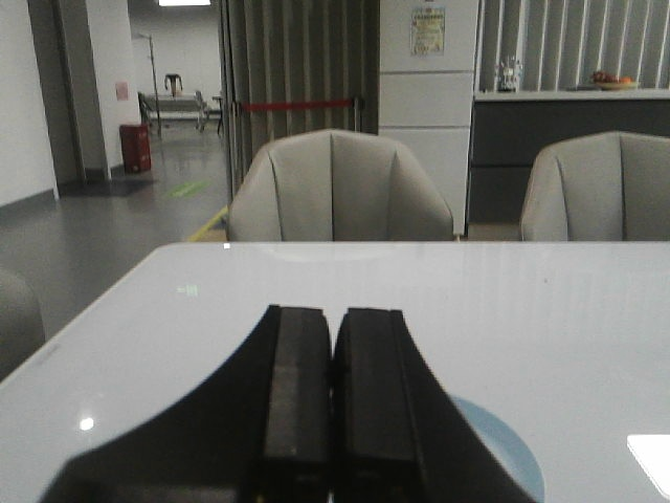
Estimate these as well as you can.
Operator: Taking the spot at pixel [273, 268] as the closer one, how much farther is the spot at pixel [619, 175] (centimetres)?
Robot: 26.6 centimetres
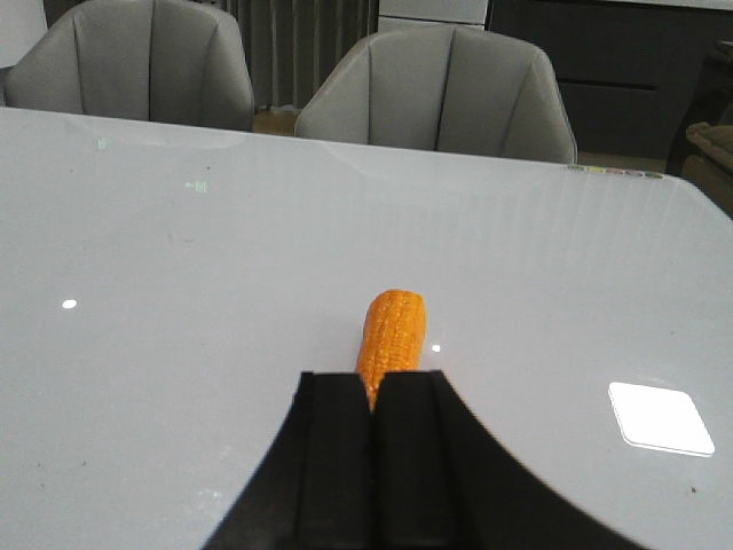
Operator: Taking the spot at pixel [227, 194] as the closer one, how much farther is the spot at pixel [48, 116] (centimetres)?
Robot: 26.4 centimetres
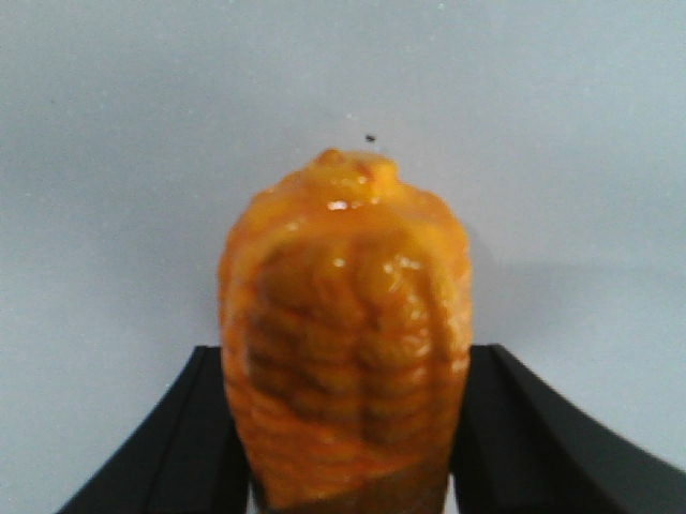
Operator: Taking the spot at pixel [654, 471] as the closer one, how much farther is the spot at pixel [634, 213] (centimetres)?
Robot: 3.2 centimetres
